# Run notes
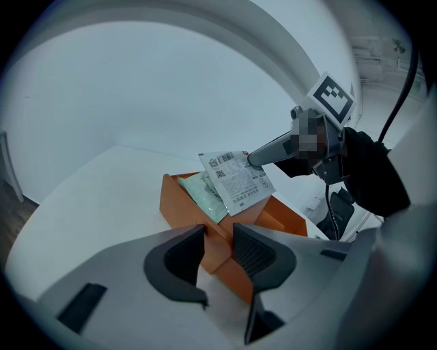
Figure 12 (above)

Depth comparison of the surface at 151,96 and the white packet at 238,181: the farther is the surface at 151,96.
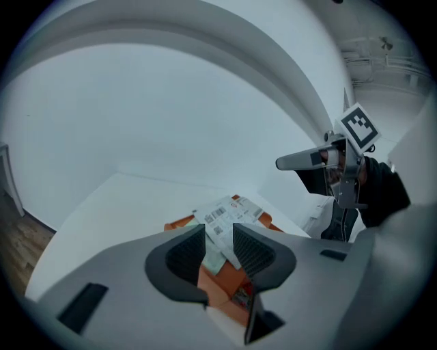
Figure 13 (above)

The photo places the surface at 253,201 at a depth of 528 millimetres.
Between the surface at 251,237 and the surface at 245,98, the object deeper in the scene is the surface at 245,98.
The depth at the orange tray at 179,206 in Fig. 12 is 138 millimetres.
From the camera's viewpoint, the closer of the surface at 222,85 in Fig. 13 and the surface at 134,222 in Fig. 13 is the surface at 134,222 in Fig. 13.
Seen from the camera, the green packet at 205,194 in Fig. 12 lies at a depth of 152 millimetres.
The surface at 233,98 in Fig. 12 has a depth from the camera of 413 millimetres.
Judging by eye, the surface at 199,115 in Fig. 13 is 398 millimetres from the camera.
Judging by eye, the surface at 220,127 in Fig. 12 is 462 millimetres from the camera.
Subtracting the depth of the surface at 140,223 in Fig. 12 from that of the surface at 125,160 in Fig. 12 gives 122 millimetres.
